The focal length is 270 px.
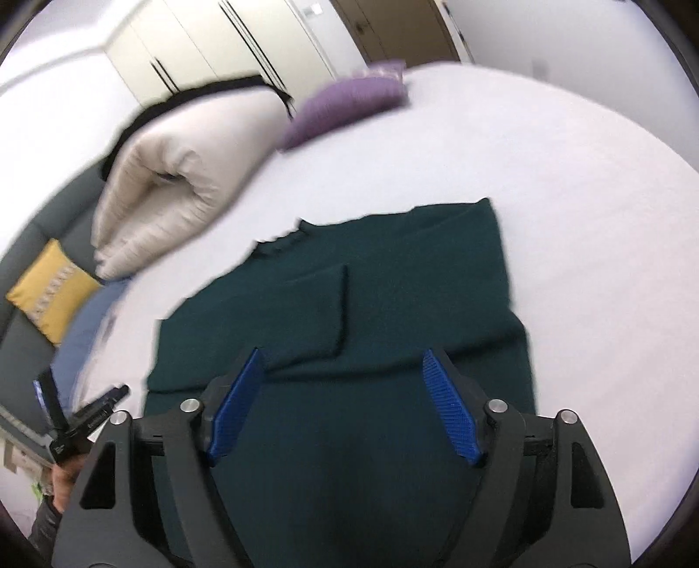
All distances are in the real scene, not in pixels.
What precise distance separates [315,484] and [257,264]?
31.4 centimetres

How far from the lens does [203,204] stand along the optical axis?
0.621m

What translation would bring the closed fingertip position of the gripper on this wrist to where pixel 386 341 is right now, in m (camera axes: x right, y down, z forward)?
(0.033, 0.007, 0.085)

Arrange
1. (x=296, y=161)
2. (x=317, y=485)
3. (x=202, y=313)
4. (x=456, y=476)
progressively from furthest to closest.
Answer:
(x=296, y=161)
(x=202, y=313)
(x=317, y=485)
(x=456, y=476)

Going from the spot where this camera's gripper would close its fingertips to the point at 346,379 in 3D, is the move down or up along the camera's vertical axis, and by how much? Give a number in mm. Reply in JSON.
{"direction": "down", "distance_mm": 38}

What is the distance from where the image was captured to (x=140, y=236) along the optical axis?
27.75 inches

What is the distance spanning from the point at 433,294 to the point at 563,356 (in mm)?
123

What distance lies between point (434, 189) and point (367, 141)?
0.297 meters

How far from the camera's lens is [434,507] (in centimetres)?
11.9

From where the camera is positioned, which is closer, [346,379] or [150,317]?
[346,379]

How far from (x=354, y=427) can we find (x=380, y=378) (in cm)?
4.3

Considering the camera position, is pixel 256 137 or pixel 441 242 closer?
pixel 441 242

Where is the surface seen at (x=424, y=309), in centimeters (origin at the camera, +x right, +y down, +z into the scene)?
(6.6, 1.9, 21.6)

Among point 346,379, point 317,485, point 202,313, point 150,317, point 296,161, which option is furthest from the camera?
point 296,161

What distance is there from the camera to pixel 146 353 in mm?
432

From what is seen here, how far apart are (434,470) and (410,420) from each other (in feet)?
0.135

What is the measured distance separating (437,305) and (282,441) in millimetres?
171

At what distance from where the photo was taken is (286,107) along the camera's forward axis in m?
1.059

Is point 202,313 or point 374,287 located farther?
point 202,313

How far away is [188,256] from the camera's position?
24.50 inches

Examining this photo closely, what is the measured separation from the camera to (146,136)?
0.493 meters

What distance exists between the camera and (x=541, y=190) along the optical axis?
242mm

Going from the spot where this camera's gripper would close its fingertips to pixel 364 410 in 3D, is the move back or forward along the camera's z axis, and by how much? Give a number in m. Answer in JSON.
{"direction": "forward", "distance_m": 0.057}

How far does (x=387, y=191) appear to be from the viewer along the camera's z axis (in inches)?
14.87

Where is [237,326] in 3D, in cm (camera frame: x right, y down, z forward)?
(-13.3, 4.9, 31.7)

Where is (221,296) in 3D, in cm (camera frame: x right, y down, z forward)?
(-18.7, 1.5, 38.4)

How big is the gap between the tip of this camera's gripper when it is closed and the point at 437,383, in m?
0.049
